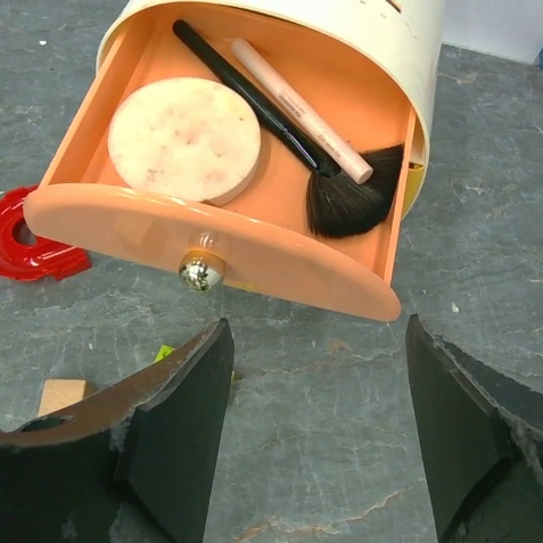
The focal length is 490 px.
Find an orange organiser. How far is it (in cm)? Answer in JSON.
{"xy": [147, 233], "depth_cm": 23.6}
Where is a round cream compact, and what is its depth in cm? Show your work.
Position in the image: (183, 128)
Edge pixels: (111, 120), (259, 154)
Span in the image = sqrt((259 - 111)^2 + (154 - 120)^2) = 152 px
Actual span ≈ 8.8 cm
Depth = focal length * actual span / span in the image = 490 * 8.8 / 152 = 28.4 cm
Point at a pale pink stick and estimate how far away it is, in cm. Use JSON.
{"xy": [264, 73], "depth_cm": 31.1}
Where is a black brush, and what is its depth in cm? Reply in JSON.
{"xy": [348, 207], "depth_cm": 28.7}
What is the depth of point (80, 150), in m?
0.272
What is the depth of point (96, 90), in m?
0.278
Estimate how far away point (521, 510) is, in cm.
6.5
